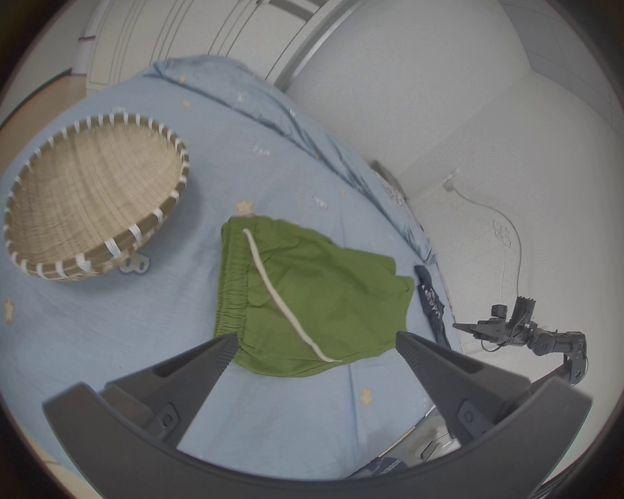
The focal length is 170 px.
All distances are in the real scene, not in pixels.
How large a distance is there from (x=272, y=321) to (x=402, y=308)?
16.41 inches

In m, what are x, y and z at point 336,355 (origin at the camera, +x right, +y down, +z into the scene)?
(0.042, 0.178, 0.258)

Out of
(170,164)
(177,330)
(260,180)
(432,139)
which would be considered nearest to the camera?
(177,330)

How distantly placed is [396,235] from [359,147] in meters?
1.248

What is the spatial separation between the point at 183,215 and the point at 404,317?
0.586 metres

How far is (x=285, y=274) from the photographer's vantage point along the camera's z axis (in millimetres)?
234

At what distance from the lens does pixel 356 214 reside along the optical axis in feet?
1.942

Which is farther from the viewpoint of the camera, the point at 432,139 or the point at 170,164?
the point at 432,139

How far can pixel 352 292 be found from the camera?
1.118ft

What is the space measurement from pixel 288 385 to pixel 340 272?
200 millimetres

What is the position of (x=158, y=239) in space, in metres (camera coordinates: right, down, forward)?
(-0.207, -0.013, 0.182)

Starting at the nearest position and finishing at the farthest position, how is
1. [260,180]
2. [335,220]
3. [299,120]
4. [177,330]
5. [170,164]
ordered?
[177,330] < [170,164] < [260,180] < [335,220] < [299,120]

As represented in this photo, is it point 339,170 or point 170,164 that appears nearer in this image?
point 170,164

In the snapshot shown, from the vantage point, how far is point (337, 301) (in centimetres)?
30.7

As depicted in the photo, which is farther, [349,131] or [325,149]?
[349,131]

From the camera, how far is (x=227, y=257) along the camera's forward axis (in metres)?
0.185

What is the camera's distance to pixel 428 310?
1.912 feet

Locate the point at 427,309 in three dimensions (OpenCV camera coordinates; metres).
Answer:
(0.467, 0.241, 0.585)

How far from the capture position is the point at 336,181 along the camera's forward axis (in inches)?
25.19

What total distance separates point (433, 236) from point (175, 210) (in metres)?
1.603

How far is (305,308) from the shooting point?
0.800ft

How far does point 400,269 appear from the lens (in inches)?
24.49

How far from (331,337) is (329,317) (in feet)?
0.114
